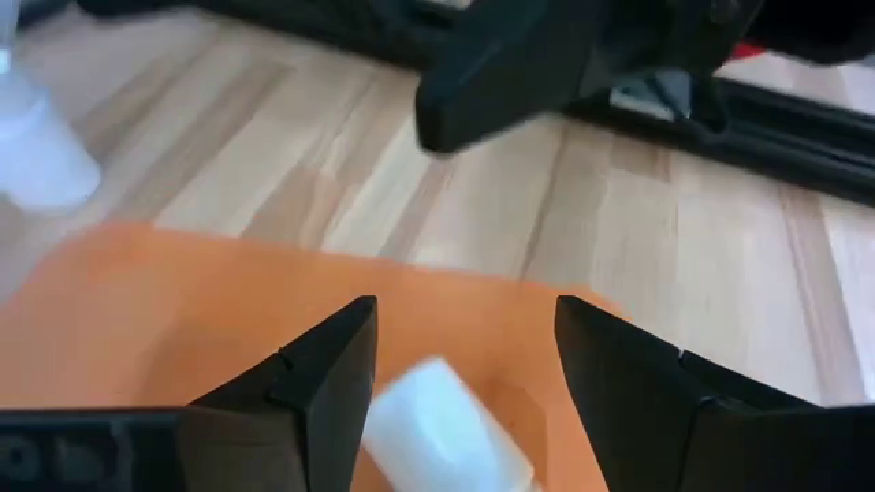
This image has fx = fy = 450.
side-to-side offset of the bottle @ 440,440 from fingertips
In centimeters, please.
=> Estimate: 0.8 cm to the left.
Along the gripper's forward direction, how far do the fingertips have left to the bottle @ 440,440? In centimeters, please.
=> I'd say 1.2 cm.
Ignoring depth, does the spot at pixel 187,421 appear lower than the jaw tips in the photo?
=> Yes.
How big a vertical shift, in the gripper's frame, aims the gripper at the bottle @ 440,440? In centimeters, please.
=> Jog 5.0 cm down.
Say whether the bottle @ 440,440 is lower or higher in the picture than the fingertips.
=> The bottle @ 440,440 is lower in the picture.
